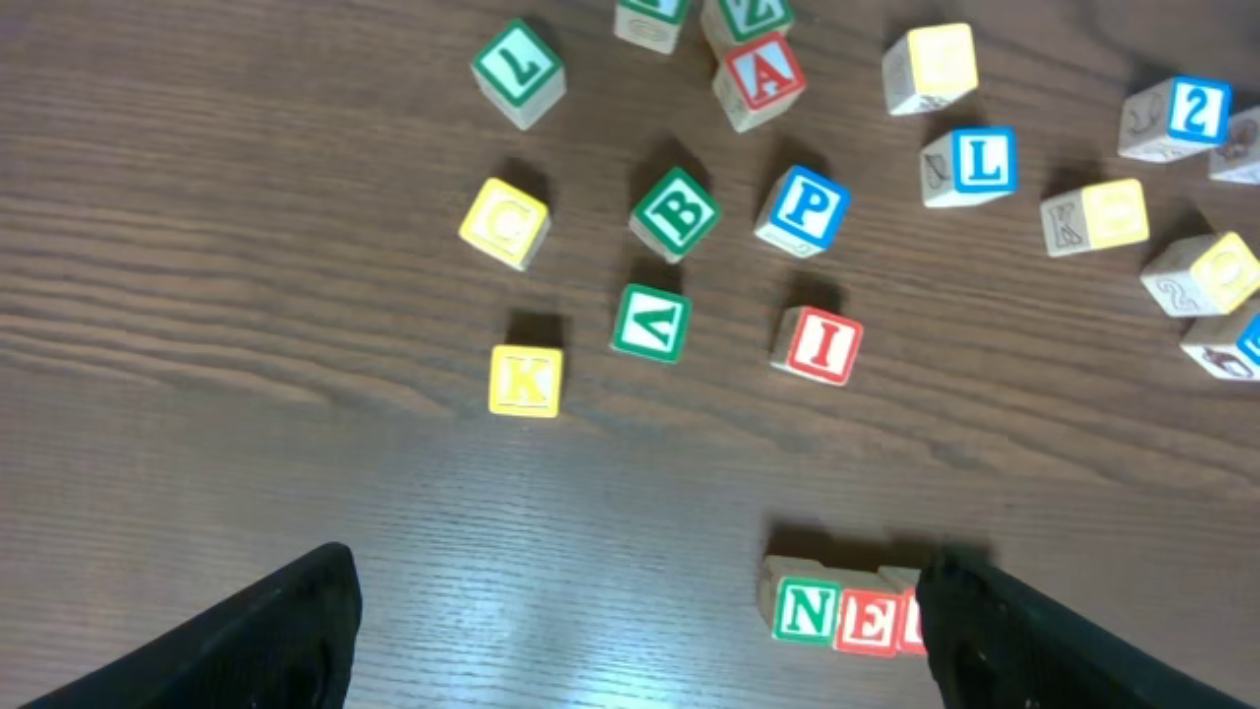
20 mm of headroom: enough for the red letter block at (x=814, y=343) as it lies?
no

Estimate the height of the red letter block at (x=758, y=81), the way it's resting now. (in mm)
30 mm

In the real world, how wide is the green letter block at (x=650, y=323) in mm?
31 mm

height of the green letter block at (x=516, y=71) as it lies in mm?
30 mm

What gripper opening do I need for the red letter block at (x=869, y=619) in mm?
26 mm

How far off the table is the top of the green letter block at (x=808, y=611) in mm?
30 mm

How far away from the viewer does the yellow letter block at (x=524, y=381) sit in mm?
283 mm

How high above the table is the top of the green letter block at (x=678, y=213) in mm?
30 mm

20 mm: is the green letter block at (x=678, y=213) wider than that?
yes

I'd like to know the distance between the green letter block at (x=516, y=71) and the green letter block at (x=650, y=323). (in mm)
126 mm

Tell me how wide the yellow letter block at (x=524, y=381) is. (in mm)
31 mm

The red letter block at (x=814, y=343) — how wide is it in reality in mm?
36 mm

